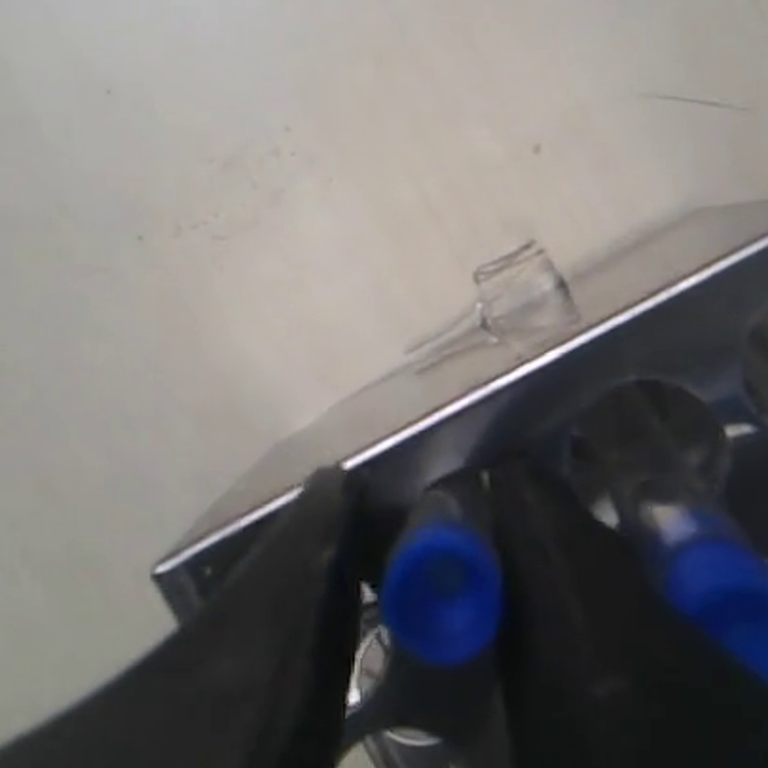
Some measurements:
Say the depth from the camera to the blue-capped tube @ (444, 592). ~10 centimetres
